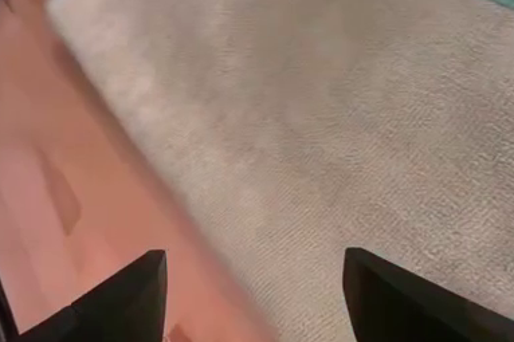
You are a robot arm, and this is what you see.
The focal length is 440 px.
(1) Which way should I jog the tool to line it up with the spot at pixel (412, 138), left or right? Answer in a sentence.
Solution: The lateral correction needed for the spot at pixel (412, 138) is to the right.
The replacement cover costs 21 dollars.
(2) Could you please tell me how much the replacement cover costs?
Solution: The replacement cover costs 21 dollars.
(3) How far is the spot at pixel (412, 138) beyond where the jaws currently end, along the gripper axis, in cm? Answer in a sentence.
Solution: The gripper's remaining advance to be level with the spot at pixel (412, 138) is 8.5 cm.
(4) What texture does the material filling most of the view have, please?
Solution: Fine, slightly bumpy ridges
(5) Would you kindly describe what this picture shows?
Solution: It shows a close view of a beige textured cloth beside a smooth pinkish-orange surface, with dark gripper fingers at the bottom and a bit of teal in the top right corner.
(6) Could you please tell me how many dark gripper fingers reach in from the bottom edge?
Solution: Two
